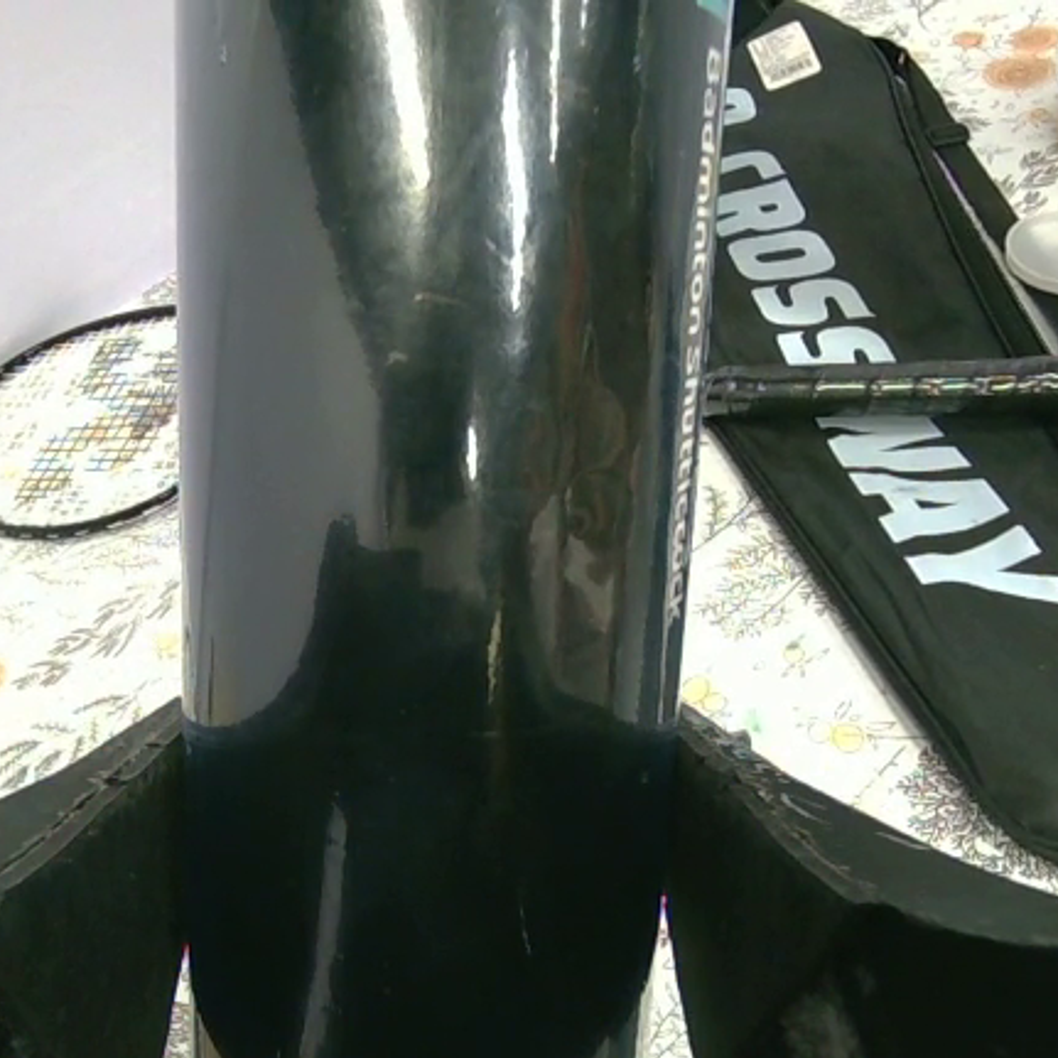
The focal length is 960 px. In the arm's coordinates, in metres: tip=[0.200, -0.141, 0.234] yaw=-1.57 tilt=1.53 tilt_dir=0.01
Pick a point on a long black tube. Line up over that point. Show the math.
Long black tube: pixel (445, 197)
Spot straight below the gripper: (428, 722)
Gap right in the image ≈ 0.022 m
Gap up in the image ≈ 0.008 m
Image right, in the arm's axes = (cos(yaw), sin(yaw)) = (cos(-1.57), sin(-1.57)) = (0.001, -1.000)
Image up, in the arm's axes = (-sin(yaw), cos(yaw)) = (1.000, 0.001)
Move = gap right × image right + gap up × image up = 0.022 × (0.001, -1.000) + 0.008 × (1.000, 0.001) = (0.008, -0.022) m
Goal = tip + move = (0.200, -0.141) + (0.008, -0.022) = (0.208, -0.163) m
Length of the move = √(0.008² + (-0.022)²) = 0.023 m
Lined up to begin with (within 0.02 m)? 0.023 ≥ 0.02, so no
